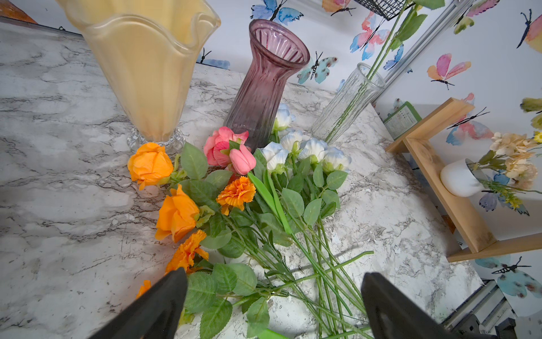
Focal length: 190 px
Identify the one closer to the camera: point 222,57 or point 194,195.
A. point 222,57
B. point 194,195
Answer: B.
Depth reading at point 360,327?
A. 340mm
B. 175mm
Answer: A.
How far is point 73,189 from where the picture was taken?
A. 273mm
B. 143mm
C. 75mm
Answer: A.
camera to point 373,249 distance pls
A. 441mm
B. 256mm
Answer: A.
From the camera, how far is point 434,12?
A. 621mm
B. 1098mm
Answer: A.
I'd like the distance from the camera to point 310,26.
A. 269mm
B. 1079mm
C. 538mm
Answer: C.
Judging from the image, how far is point 434,12 from point 373,249?
A. 454mm
B. 740mm
Answer: B.
Determine the distance from point 360,327 to point 222,57.
A. 387mm
B. 668mm
C. 1153mm
D. 224mm
Answer: B.
